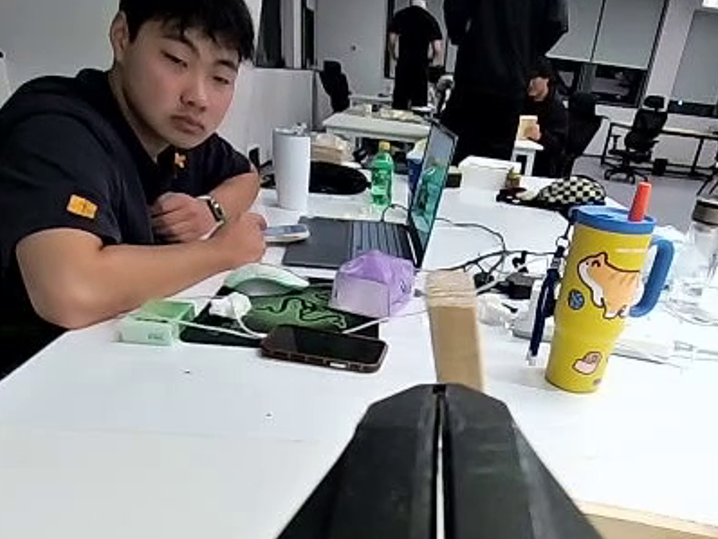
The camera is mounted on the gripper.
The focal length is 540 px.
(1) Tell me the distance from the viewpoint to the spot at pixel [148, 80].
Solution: Looks like 92.3 cm.
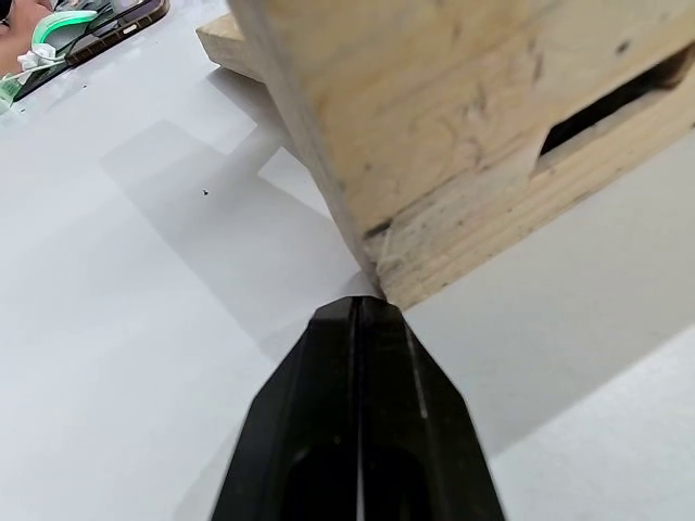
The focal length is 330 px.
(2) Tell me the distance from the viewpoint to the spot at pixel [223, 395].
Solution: Looks like 9.8 cm.
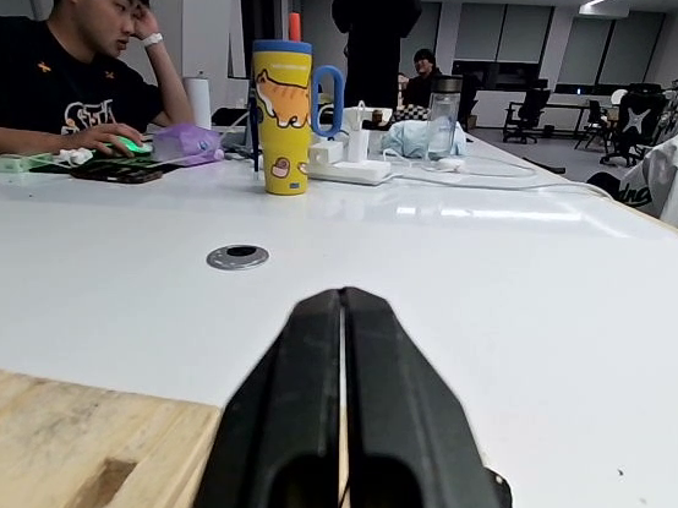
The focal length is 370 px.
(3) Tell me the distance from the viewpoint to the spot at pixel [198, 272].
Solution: Looks like 32.6 cm.
